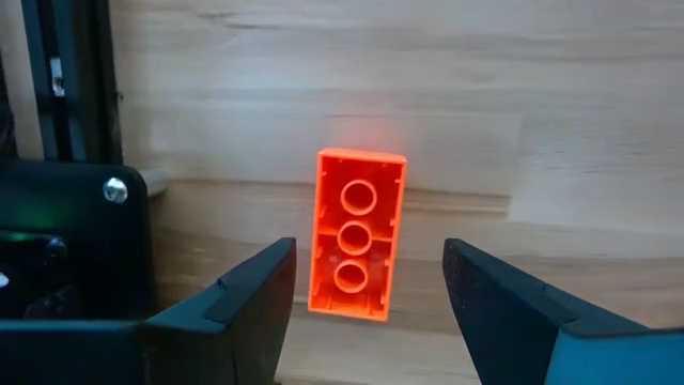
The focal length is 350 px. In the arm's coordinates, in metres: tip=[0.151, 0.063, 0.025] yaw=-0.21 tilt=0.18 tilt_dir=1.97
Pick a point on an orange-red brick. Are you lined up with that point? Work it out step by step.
Orange-red brick: pixel (358, 231)
Going straight down, the gripper lands at: (377, 233)
Offset right in the picture: about -0.007 m
Offset up in the picture: about 0.000 m
Picture right, in the arm's axes = (cos(yaw), sin(yaw)) = (cos(-0.21), sin(-0.21)) = (0.978, -0.208)
Picture up, in the arm's axes = (-sin(yaw), cos(yaw)) = (0.208, 0.978)
Move = offset right * picture right + offset up * picture up = -0.007 * (0.978, -0.208) + 0.000 * (0.208, 0.978) = (-0.007, 0.001) m
Goal = tip + move = (0.151, 0.063) + (-0.007, 0.001) = (0.144, 0.064) m
Length of the move = sqrt((-0.007)^2 + 0.001^2) = 0.007 m
Lined up (within 0.02 m)? 0.007 < 0.02, so yes
